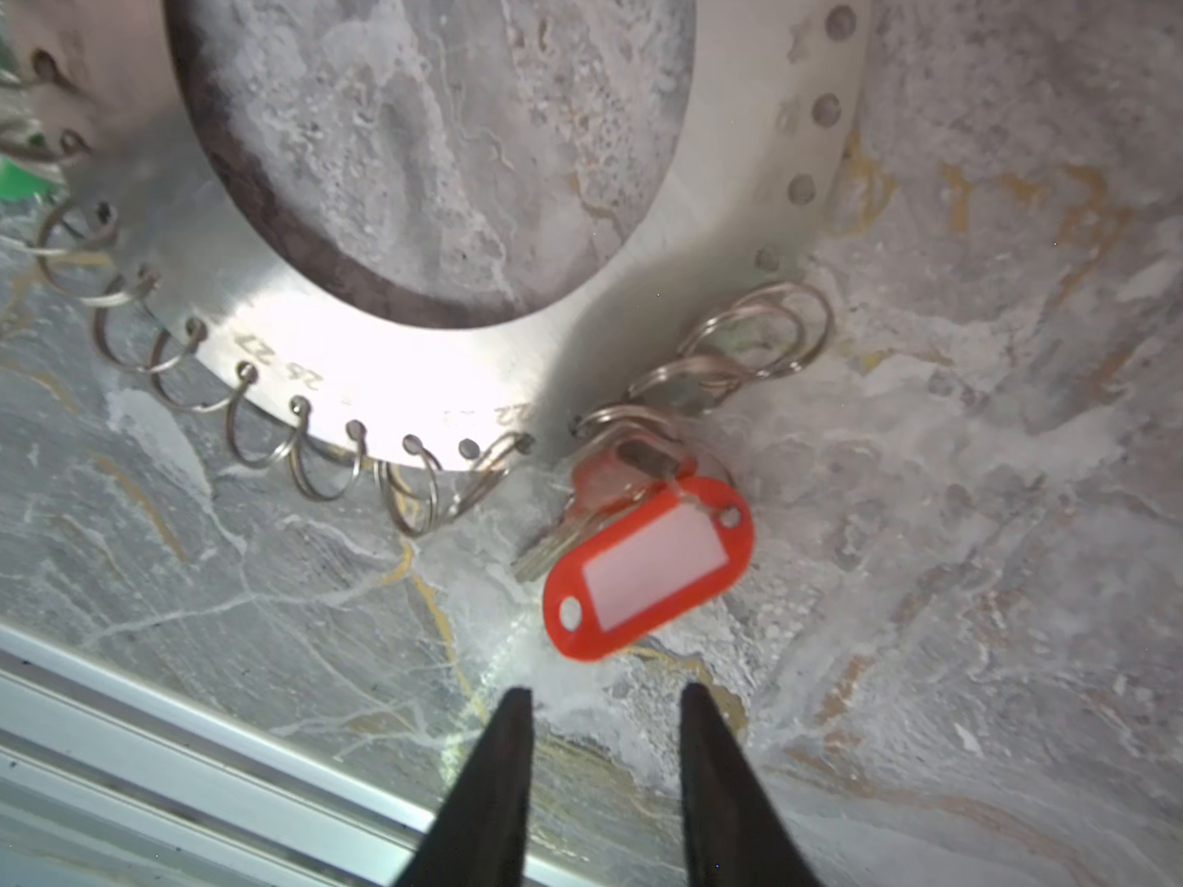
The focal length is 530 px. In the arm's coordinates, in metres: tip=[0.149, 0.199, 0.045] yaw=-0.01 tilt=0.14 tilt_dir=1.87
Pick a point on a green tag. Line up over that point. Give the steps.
Green tag: at (8, 184)
Going straight down, the gripper lands at: (598, 666)
Error right in the picture ≈ -0.115 m
Error up in the picture ≈ 0.085 m
Picture right, in the arm's axes = (cos(yaw), sin(yaw)) = (cos(-0.01), sin(-0.01)) = (1.000, -0.010)
Picture up, in the arm's axes = (-sin(yaw), cos(yaw)) = (0.010, 1.000)
Move = error right * picture right + error up * picture up = -0.115 * (1.000, -0.010) + 0.085 * (0.010, 1.000) = (-0.114, 0.086) m
Goal = tip + move = (0.149, 0.199) + (-0.114, 0.086) = (0.035, 0.285) m
Distance to move = sqrt((-0.114)^2 + 0.086^2) = 0.143 m
Already lined up (within 0.02 m)? 0.143 >= 0.02, so no
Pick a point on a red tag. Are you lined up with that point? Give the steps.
Red tag: at (648, 565)
Going straight down, the gripper lands at: (598, 666)
Error right in the picture ≈ 0.009 m
Error up in the picture ≈ 0.020 m
Picture right, in the arm's axes = (cos(yaw), sin(yaw)) = (cos(-0.01), sin(-0.01)) = (1.000, -0.010)
Picture up, in the arm's axes = (-sin(yaw), cos(yaw)) = (0.010, 1.000)
Move = error right * picture right + error up * picture up = 0.009 * (1.000, -0.010) + 0.020 * (0.010, 1.000) = (0.009, 0.020) m
Goal = tip + move = (0.149, 0.199) + (0.009, 0.020) = (0.158, 0.219) m
Distance to move = sqrt(0.009^2 + 0.020^2) = 0.022 m
Lined up (within 0.02 m)? 0.022 >= 0.02, so no
